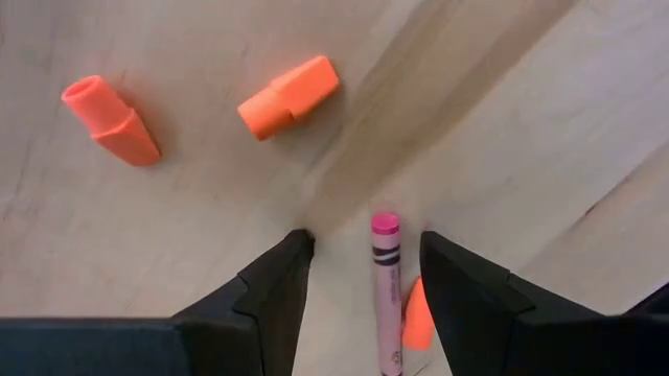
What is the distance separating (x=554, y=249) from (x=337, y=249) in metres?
0.073

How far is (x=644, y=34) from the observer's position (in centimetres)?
8.2

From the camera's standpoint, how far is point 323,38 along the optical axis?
0.080 meters

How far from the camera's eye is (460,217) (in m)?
0.105

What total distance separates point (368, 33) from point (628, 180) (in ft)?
0.296

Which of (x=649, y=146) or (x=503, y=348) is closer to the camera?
(x=503, y=348)

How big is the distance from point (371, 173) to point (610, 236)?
0.277 ft

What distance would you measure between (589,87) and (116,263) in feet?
0.482

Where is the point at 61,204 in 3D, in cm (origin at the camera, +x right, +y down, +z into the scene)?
(-8.0, 0.4, 9.7)

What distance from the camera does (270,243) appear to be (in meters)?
0.106

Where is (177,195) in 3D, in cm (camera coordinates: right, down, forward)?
(-4.6, 0.1, 9.7)

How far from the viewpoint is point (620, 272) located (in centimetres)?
11.8

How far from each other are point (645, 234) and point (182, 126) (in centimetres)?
14.8

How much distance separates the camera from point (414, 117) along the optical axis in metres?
0.089

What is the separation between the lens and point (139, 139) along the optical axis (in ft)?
0.281

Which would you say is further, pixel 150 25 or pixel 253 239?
pixel 253 239

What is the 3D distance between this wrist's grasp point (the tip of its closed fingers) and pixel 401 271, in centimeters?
1.5

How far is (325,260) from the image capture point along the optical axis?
110 mm

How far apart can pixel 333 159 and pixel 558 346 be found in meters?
0.064

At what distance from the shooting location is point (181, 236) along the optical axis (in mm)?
104

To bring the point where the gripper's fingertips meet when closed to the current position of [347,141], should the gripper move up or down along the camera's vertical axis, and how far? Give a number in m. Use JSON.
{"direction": "up", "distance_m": 0.032}

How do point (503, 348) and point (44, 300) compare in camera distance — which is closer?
point (503, 348)

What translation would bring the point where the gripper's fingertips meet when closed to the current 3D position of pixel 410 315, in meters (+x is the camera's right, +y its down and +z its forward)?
(0.016, 0.026, 0.012)

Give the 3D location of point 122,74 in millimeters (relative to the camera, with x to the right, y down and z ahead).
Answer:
(-52, -28, 81)

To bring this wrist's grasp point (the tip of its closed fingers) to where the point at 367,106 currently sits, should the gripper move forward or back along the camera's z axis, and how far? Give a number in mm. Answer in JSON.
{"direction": "back", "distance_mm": 22}
